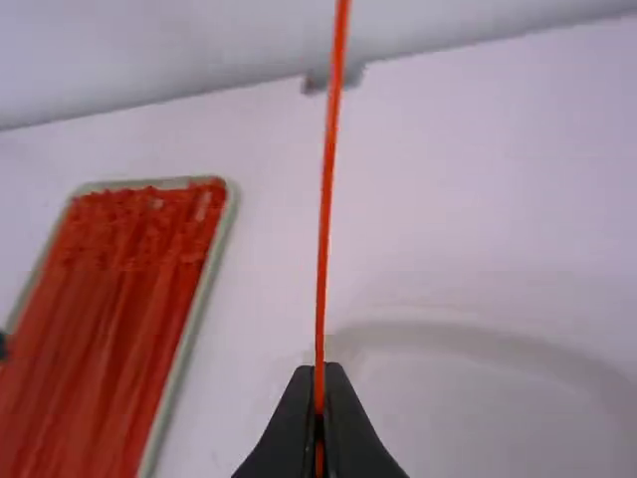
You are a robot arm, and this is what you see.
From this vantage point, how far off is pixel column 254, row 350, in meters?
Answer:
0.309
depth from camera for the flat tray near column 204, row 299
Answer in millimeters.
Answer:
346
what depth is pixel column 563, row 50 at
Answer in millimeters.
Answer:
312
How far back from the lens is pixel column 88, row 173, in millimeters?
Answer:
514
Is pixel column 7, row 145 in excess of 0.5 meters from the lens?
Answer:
Yes.
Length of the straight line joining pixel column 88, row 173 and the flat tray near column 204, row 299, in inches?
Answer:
11.8
